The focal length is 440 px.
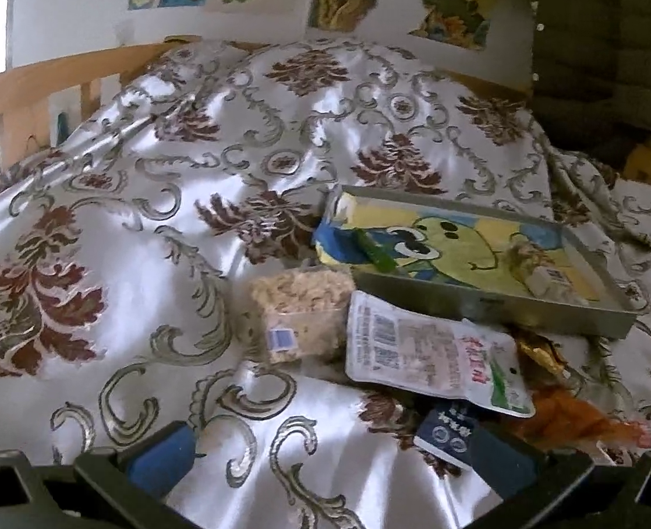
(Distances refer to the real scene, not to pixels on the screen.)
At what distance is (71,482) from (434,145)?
78.7 cm

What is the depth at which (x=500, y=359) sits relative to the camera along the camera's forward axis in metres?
0.34

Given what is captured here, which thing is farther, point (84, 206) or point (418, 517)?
point (84, 206)

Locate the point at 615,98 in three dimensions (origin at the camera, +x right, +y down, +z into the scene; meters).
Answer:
(0.623, -0.389, 0.742)

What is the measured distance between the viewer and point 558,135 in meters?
0.91

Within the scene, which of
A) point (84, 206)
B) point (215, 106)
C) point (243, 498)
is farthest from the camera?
point (215, 106)

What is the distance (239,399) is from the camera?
0.24 meters

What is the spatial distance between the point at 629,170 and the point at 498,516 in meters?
1.00

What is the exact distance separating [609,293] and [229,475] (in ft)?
1.54

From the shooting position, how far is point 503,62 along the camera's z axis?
117.6 centimetres

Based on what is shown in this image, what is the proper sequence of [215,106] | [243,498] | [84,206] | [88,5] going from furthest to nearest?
1. [88,5]
2. [215,106]
3. [84,206]
4. [243,498]

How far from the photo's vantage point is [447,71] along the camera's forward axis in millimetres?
1202

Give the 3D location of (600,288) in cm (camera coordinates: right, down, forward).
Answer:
(34.4, 1.9, 46.4)

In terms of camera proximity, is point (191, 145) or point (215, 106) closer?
point (191, 145)

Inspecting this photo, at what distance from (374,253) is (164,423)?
311 mm

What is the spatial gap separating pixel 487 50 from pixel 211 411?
132.2cm

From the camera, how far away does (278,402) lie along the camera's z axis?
0.819 feet

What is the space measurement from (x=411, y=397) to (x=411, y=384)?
13 millimetres

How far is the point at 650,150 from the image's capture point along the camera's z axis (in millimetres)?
710

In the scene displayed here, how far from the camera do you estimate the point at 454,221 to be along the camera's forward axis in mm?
602

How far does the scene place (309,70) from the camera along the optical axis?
0.81 meters

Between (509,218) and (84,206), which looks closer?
(84,206)

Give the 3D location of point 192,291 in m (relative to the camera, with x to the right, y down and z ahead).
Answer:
(-0.109, 0.020, 0.344)
